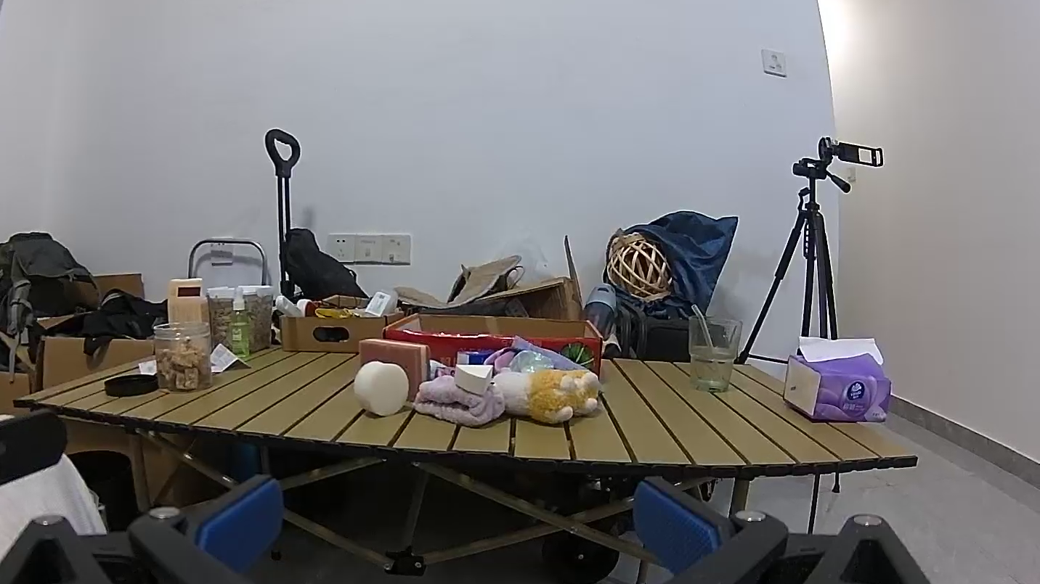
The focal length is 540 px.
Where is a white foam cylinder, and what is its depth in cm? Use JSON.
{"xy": [380, 388], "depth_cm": 60.8}
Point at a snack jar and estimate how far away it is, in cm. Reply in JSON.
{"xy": [184, 356], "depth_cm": 68.7}
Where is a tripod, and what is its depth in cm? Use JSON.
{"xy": [814, 258], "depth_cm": 117.5}
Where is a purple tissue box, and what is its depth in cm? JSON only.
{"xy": [836, 385], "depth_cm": 56.8}
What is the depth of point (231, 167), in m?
1.59
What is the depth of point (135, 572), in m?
0.08
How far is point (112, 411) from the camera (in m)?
0.57
